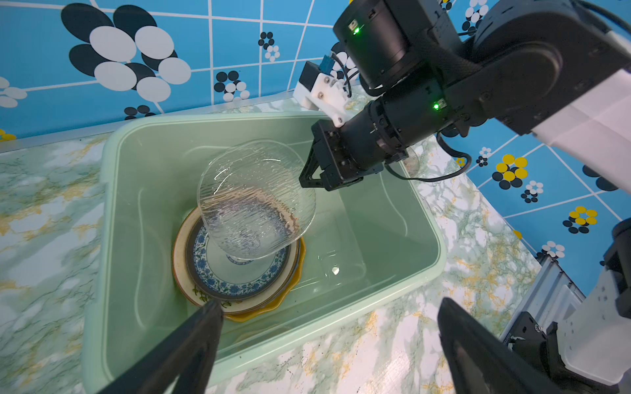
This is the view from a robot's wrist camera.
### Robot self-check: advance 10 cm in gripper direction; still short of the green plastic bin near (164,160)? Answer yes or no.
Yes

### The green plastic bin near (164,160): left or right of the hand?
The green plastic bin near (164,160) is positioned to the gripper's left.

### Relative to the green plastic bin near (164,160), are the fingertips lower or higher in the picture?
In the picture, the fingertips appear lower than the green plastic bin near (164,160).

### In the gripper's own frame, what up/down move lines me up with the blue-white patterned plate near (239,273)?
The up/down move of the end effector in its own frame that lines it up with the blue-white patterned plate near (239,273) is 18.4 cm down.

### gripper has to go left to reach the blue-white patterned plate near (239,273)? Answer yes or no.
Yes

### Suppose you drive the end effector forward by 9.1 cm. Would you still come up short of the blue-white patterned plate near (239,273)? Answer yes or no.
Yes

